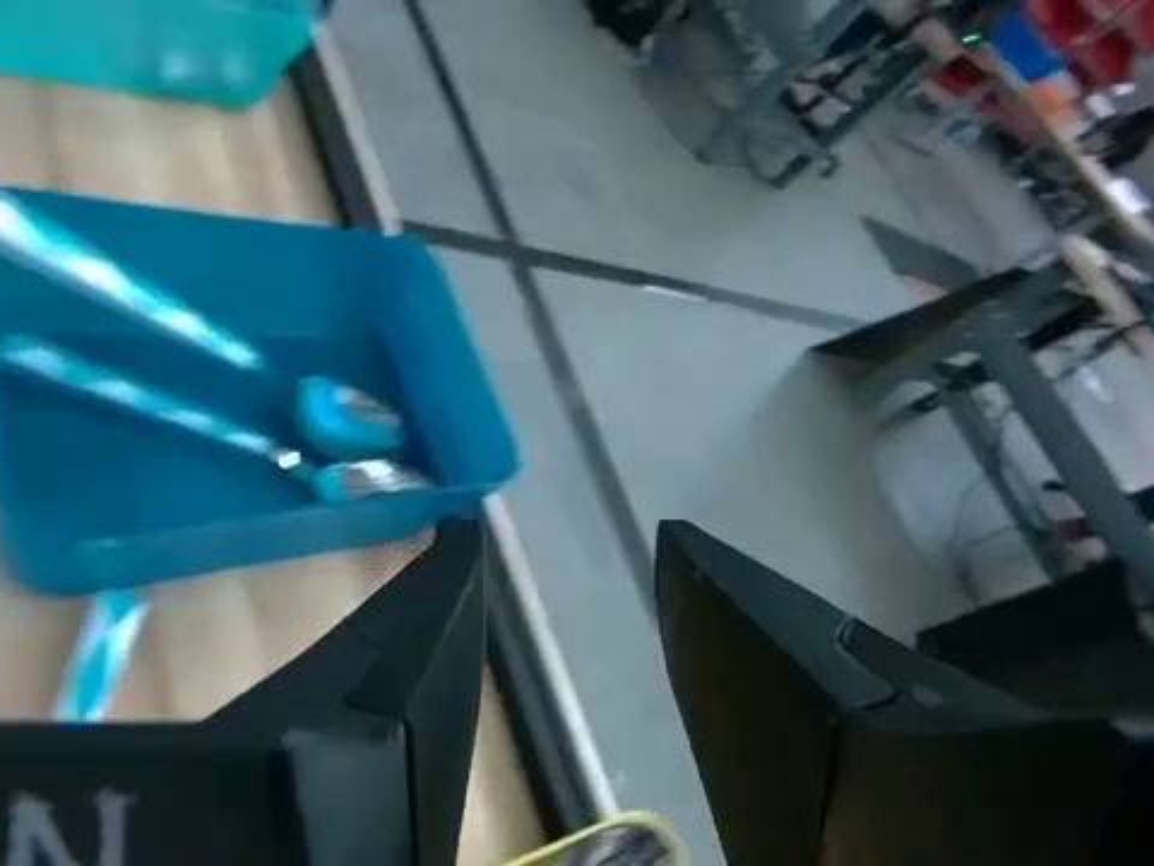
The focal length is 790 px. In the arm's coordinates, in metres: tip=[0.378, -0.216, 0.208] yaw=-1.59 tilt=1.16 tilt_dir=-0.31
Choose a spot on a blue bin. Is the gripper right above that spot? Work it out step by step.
Blue bin: at (131, 506)
Where the gripper would land: (175, 856)
Offset right in the image ≈ -0.049 m
Offset up in the image ≈ 0.109 m
Image right, in the arm's axes = (cos(yaw), sin(yaw)) = (cos(-1.59), sin(-1.59)) = (-0.019, -1.000)
Image up, in the arm's axes = (-sin(yaw), cos(yaw)) = (1.000, -0.019)
Move = offset right × image right + offset up × image up = -0.049 × (-0.019, -1.000) + 0.109 × (1.000, -0.019) = (0.110, 0.047) m
Target = tip + move = (0.378, -0.216) + (0.110, 0.047) = (0.488, -0.169) m
Length of the move = √(0.110² + 0.047²) = 0.120 m
Lined up (within 0.02 m)? 0.120 ≥ 0.02, so no
